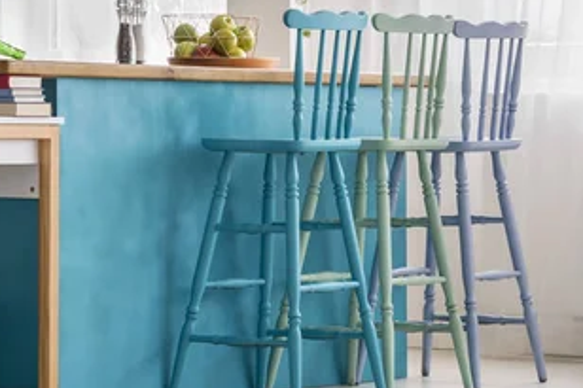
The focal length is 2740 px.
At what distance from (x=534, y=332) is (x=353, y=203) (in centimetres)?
68

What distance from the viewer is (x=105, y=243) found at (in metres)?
6.69

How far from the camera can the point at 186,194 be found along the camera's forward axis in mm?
7002

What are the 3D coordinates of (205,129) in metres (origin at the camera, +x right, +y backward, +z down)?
(-0.22, -7.05, -0.17)

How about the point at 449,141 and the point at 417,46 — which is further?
the point at 417,46

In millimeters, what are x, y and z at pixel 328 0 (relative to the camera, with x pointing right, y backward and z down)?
(128, -9470, -669)

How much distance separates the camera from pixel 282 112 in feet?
24.2

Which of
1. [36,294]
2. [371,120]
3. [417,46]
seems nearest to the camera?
[36,294]

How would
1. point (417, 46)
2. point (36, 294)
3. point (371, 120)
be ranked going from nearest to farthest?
point (36, 294)
point (371, 120)
point (417, 46)

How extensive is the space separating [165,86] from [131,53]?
1.11 metres

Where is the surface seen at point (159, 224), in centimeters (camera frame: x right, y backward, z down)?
(-33, -690, 8)

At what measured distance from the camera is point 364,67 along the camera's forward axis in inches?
367

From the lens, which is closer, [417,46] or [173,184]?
[173,184]

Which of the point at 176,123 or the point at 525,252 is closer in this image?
the point at 176,123

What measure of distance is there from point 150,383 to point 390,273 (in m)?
0.72

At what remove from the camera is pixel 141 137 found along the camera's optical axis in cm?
681

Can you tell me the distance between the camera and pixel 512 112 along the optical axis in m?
7.69

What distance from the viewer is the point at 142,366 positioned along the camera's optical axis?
688 centimetres

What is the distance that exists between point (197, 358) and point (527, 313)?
115 cm

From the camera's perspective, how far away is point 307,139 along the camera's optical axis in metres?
7.17

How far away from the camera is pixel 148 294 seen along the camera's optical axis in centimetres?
688

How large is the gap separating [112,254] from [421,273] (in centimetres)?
153

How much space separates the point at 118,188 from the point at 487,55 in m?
1.26
